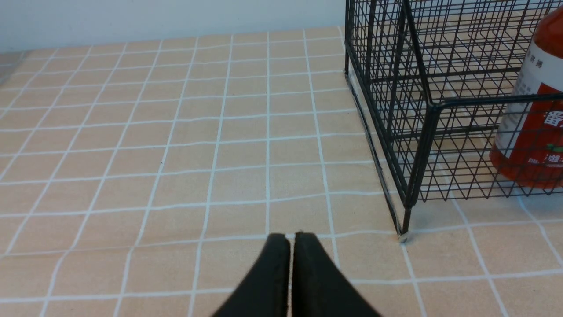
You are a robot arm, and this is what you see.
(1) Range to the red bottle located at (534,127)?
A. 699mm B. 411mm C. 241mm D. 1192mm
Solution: C
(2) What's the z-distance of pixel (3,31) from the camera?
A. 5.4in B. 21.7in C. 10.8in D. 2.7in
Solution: B
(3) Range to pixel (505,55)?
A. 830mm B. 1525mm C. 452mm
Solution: C
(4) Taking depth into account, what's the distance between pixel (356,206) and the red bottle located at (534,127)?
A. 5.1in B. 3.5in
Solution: A
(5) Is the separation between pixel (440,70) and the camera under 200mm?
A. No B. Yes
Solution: A
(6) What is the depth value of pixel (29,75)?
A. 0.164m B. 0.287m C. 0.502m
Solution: C
